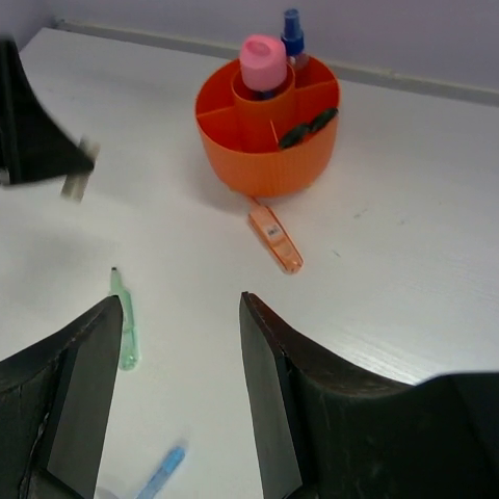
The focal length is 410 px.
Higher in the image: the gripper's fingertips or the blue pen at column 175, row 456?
the gripper's fingertips
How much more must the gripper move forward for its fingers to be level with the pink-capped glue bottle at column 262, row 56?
about 28.6 centimeters
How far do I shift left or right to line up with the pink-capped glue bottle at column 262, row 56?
right 6.7 centimeters
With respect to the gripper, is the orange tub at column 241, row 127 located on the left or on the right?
right
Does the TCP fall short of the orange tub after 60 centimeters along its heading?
no
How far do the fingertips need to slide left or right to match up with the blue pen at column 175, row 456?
left 1.2 centimeters
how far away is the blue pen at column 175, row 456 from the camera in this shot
about 36.4 centimeters
